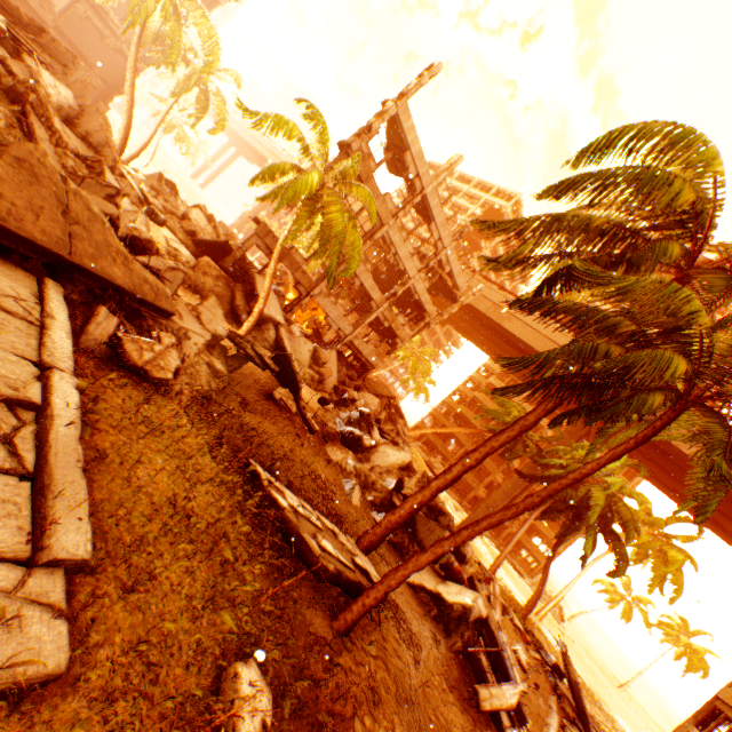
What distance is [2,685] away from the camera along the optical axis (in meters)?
2.13

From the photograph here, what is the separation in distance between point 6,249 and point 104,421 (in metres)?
3.25

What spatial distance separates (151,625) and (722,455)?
6876 mm

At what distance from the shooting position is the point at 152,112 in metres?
59.0

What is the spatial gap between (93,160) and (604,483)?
30066 millimetres

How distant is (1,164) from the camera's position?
5422 mm

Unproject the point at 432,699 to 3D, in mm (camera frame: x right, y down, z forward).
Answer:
(1413, 7038, 7727)

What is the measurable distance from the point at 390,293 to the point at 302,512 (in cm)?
2001

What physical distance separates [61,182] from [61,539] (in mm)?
6481

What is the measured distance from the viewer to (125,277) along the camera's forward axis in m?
7.23

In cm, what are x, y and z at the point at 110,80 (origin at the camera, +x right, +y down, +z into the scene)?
(-2447, -2731, 3503)

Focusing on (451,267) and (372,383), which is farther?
(372,383)

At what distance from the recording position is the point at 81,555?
3.10 meters

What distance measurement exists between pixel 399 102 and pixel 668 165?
49.4 ft

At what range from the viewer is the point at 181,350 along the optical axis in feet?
31.9

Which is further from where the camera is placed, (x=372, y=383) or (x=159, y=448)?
(x=372, y=383)

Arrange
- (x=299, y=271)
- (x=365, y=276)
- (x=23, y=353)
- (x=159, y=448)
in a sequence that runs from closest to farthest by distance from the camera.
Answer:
(x=23, y=353), (x=159, y=448), (x=299, y=271), (x=365, y=276)

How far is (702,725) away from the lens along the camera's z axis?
58.9 feet

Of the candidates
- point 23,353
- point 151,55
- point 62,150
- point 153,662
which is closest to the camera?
point 153,662

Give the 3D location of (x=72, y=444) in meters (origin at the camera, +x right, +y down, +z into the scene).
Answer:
(-3.09, 0.83, 3.86)

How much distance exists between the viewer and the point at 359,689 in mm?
5750

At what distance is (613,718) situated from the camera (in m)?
26.8

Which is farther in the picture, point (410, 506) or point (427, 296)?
point (427, 296)
